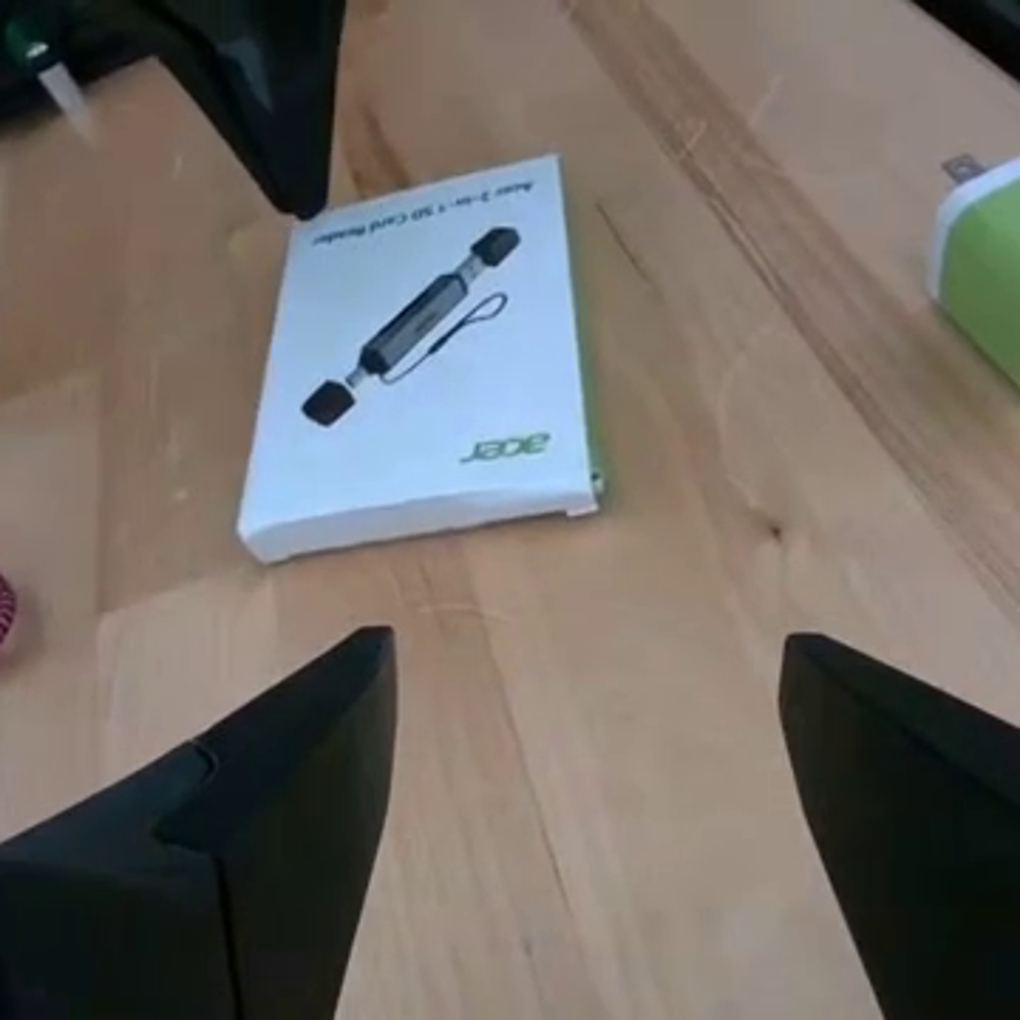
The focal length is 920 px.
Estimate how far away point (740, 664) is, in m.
0.180
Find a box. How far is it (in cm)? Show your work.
Position in the image: (423, 415)
Edge pixels: (265, 381), (575, 333)
Apparent size = √((575 − 265)² + (381 − 333)²) = 314 px
Physical size ≈ 8.2 cm
Depth = focal length × physical size ÷ apparent size = 920 × 8.2 ÷ 314 = 24.0 cm
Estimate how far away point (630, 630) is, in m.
0.190
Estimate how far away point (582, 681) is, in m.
0.186
